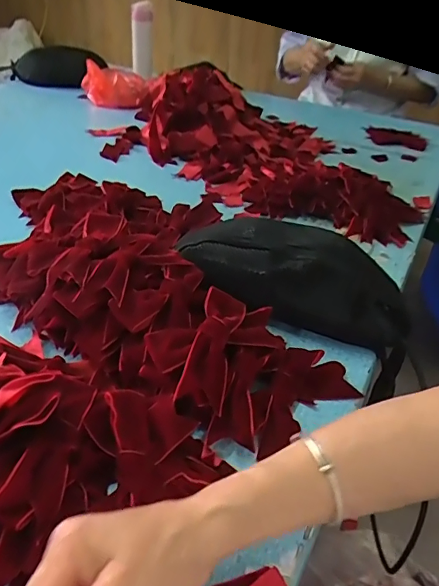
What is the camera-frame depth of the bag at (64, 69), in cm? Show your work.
Edge pixels: (13, 63), (106, 67)
Real span parallel to the image plane ~ 26.1 cm
Span in pixels = sqrt((106 - 13)**2 + (67 - 63)**2) = 93 px
Focal length ~ 460 px
Distance = focal length * real span / span in pixels = 460 * 26.1 / 93 = 129.1 cm
